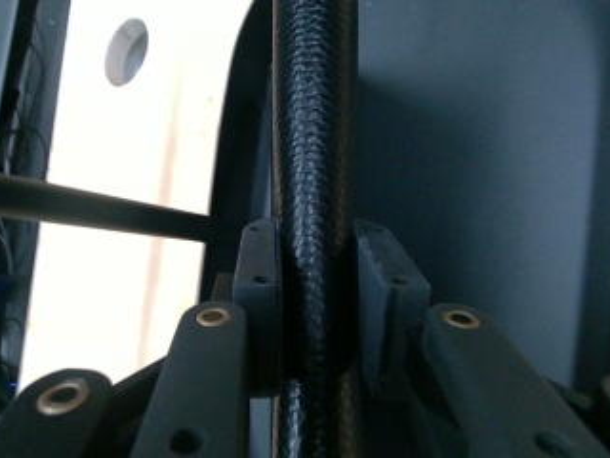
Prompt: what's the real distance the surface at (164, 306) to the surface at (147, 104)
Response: 134 mm

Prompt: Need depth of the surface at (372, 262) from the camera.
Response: 88 mm

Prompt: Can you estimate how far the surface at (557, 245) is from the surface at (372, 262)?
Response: 97 mm

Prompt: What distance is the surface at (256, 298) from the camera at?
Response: 77 mm

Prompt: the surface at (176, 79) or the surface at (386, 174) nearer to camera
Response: the surface at (386, 174)

